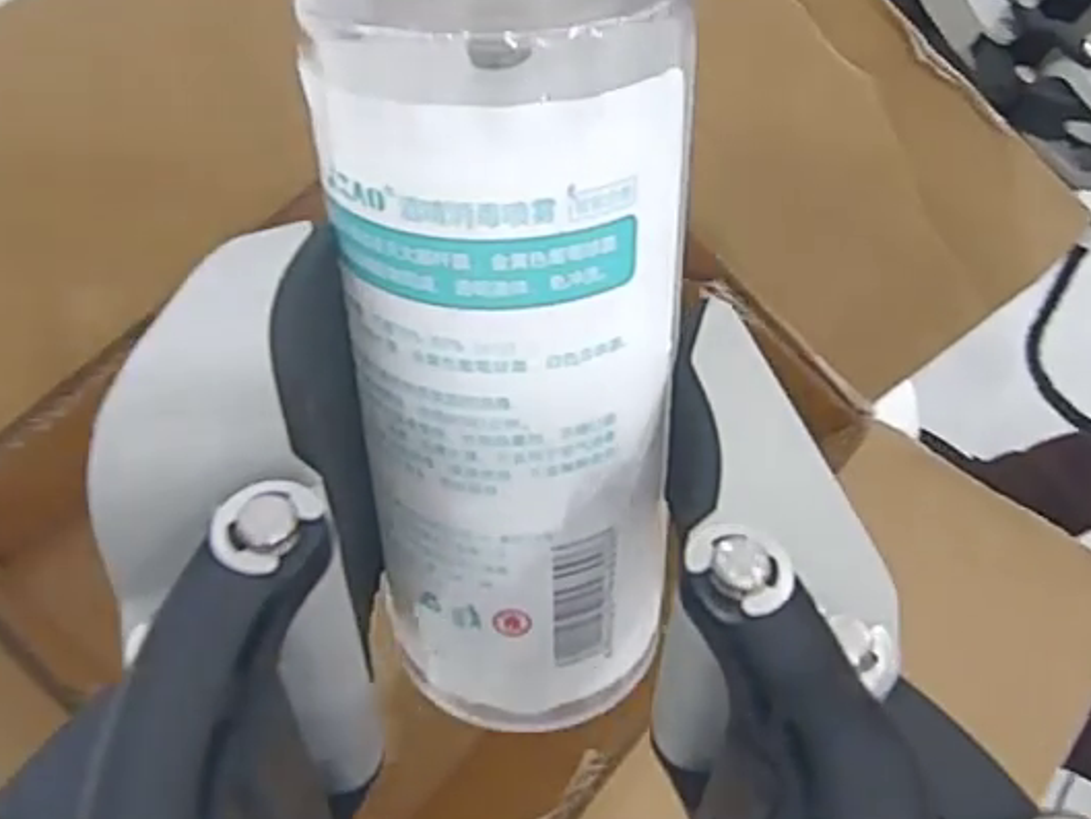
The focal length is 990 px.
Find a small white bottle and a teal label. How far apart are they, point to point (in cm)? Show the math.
Small white bottle: pixel (500, 50), depth ≈ 8.7 cm
Teal label: pixel (427, 271), depth ≈ 10.0 cm
Difference in the image plane ≈ 2.0 cm
Depth difference = 10.0 − 8.7 = 1.3 cm
Straight-line distance = √(difference in the image plane² + depth difference²) = √(2.0² + 1.3²) = 2.4 cm
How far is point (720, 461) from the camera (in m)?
0.10
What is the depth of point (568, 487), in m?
0.11
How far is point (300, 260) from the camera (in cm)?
11.4
